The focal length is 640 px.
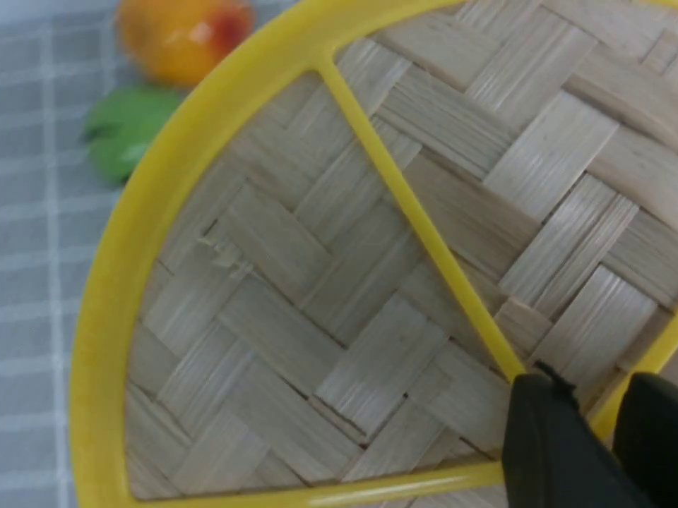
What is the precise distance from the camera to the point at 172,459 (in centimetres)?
15.4

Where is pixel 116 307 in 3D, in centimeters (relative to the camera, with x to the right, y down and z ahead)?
(-5.5, 1.3, 15.9)

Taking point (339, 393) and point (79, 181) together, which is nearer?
point (339, 393)

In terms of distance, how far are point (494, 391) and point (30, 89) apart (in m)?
0.465

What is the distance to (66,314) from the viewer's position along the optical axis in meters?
0.434

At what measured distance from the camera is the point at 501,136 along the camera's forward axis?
15.2 cm

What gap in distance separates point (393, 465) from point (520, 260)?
5.5 centimetres

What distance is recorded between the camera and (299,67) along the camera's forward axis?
160 mm

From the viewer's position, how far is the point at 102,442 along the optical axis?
0.504 ft

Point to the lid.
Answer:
(390, 268)

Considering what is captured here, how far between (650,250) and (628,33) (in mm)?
53

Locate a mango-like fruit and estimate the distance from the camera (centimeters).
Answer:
(182, 35), 42.4 centimeters

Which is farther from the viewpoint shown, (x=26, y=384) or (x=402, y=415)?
(x=26, y=384)

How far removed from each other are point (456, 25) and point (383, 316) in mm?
75

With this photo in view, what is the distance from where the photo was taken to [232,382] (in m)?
0.154

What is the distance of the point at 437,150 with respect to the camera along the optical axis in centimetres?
15.3

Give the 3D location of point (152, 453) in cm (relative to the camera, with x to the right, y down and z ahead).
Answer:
(-4.5, 4.9, 15.5)

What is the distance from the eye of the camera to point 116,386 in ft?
0.517
